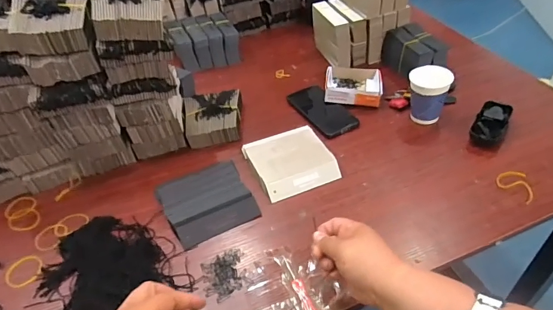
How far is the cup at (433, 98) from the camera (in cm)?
74.5
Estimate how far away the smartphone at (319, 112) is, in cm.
79.4
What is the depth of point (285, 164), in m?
0.664
